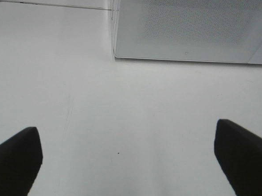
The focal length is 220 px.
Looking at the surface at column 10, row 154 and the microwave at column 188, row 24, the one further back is the microwave at column 188, row 24.
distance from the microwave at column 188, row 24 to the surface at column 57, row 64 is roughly 10.8 in
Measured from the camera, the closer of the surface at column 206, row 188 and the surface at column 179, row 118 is the surface at column 206, row 188.
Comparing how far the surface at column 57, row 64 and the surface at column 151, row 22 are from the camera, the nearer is the surface at column 151, row 22.
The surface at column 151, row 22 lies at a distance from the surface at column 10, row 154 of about 13.9 in.
